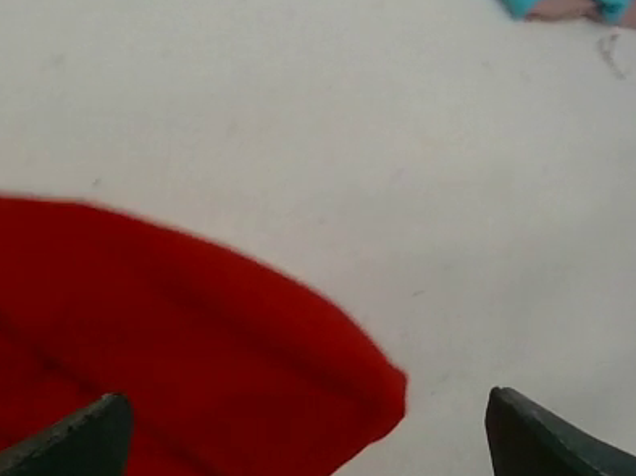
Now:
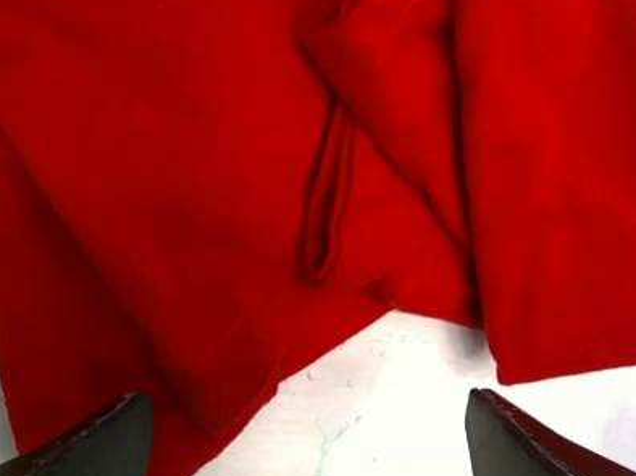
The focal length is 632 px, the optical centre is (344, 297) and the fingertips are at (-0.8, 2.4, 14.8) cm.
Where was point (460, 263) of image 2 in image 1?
[187, 465]
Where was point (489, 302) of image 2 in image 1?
out of view
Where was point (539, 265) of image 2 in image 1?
[231, 439]
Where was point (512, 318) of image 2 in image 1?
out of view
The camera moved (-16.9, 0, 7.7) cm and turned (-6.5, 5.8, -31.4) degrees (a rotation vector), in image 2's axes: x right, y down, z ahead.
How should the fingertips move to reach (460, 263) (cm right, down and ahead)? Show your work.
In image 1: (187, 465)
Lens distortion: small
With the camera's turn undone = (187, 465) rotated by (6.5, -5.8, 31.4) degrees = (75, 273)
Shift in x = 75 − 460 = -385 px
Pixels from centre = 75 − 344 = -269 px
Depth = (focal length × move right − pixels from centre × move ahead) ÷ shift = (632 × (-16.9) − (-269) × 7.7) ÷ (-385) = (-10680.8 − (-2071.3)) ÷ (-385) = -8609.5 ÷ (-385) = 22.4 cm
Right of the camera = (x − centre x) × depth ÷ focal length = (460 − 344) × 22.4 ÷ 632 = 4.1 cm
Down from the camera = (y − centre y) × depth ÷ focal length = (263 − 297) × 22.4 ÷ 632 = -1.2 cm
From the fingertips = (right, down, depth) − fingertips = (4.1, -1.2, 22.4) − (-0.8, 2.4, 14.8) = (4.9, -3.6, 7.6) cm
Between the fingers? no
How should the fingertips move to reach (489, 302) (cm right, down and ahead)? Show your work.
In image 1: out of view, so can't triangulate
Estimated depth ≈ 22.6 cm
Right of the camera = (x − centre x) × depth ÷ focal length = (489 − 344) × 22.6 ÷ 632 = 5.2 cm
Down from the camera = (y − centre y) × depth ÷ focal length = (302 − 297) × 22.6 ÷ 632 = 0.2 cm
From the fingertips = (right, down, depth) − fingertips = (5.2, 0.2, 22.6) − (-0.8, 2.4, 14.8) = (6.0, -2.2, 7.8) cm
Between the fingers? no
